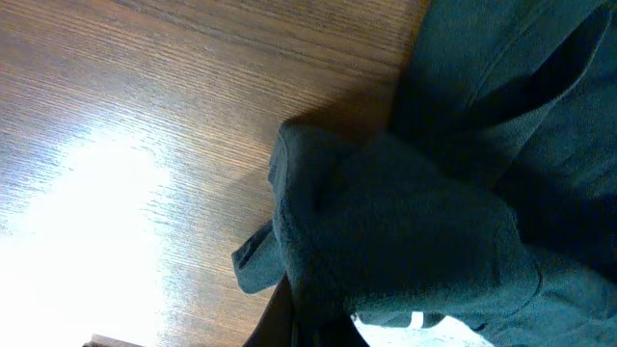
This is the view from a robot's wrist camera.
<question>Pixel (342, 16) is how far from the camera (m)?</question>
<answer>Roughly 0.181m from the viewpoint.</answer>
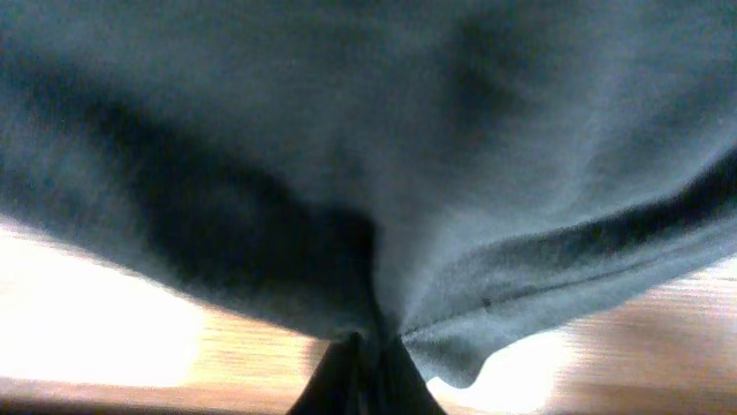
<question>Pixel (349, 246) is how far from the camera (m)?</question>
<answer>Roughly 0.086m from the viewpoint.</answer>
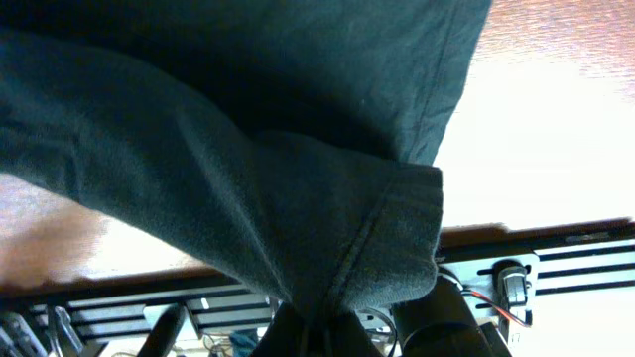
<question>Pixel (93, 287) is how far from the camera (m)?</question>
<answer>Roughly 0.340m from the viewpoint.</answer>
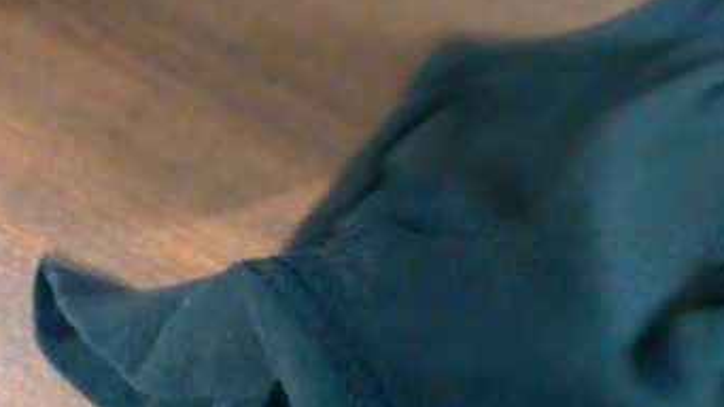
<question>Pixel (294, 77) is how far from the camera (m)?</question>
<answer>Roughly 0.363m from the viewpoint.</answer>
